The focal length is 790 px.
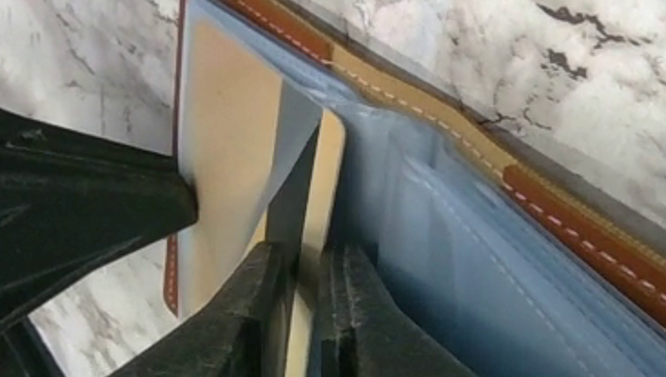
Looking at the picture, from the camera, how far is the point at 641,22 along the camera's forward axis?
0.321ft

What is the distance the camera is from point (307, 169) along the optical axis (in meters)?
0.143

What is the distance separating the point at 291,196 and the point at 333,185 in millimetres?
14

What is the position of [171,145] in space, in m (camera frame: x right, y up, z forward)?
(-0.040, 0.011, 0.194)

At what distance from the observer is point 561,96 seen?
0.110 m

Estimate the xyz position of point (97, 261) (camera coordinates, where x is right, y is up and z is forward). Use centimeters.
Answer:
(-5.5, -1.7, 18.6)

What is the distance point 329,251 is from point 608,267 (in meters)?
0.052

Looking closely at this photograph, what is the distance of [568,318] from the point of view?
105mm

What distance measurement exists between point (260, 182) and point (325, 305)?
0.048 m

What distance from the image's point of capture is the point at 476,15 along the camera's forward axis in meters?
0.118

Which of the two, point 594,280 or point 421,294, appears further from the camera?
point 421,294

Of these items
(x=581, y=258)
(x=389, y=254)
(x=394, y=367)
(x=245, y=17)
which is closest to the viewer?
(x=394, y=367)

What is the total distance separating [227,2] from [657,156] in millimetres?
96

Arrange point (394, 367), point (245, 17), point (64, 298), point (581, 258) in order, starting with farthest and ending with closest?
point (64, 298)
point (245, 17)
point (581, 258)
point (394, 367)

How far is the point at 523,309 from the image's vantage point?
0.111 meters

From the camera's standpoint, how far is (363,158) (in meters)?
0.133

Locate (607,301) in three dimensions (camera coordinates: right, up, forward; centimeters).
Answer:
(3.6, -1.5, 10.3)

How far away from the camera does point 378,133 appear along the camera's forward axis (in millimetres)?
129

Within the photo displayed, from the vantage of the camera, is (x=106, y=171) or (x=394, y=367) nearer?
(x=394, y=367)

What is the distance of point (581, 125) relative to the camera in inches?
4.27

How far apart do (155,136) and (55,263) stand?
0.160 feet

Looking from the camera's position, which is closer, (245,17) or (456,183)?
(456,183)
